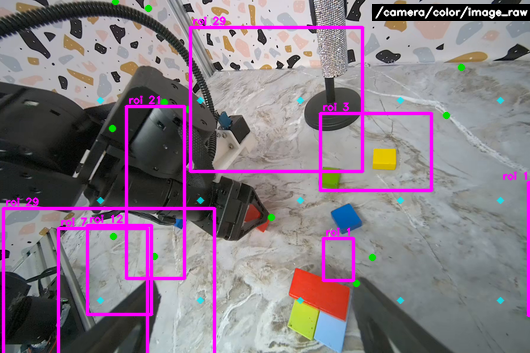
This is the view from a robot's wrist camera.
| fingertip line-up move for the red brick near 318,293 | Right: 7.0 cm; down: 11.6 cm |
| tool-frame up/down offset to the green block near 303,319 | Down: 15.7 cm |
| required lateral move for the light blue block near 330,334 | Right |
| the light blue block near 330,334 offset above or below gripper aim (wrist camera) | Down: 15.4 cm |
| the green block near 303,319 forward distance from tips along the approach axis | 7.4 cm |
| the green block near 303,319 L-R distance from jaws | Right: 5.7 cm |
